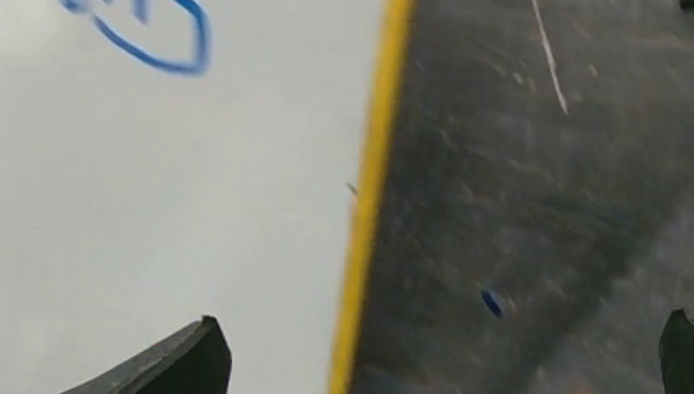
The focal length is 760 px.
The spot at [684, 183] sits 32.8 cm from the camera.
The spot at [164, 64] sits 22.3 cm from the camera.
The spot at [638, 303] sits 32.0 cm from the camera.
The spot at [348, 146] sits 20.7 cm from the camera.
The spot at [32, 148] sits 26.0 cm from the camera.
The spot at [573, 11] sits 36.2 cm from the camera.
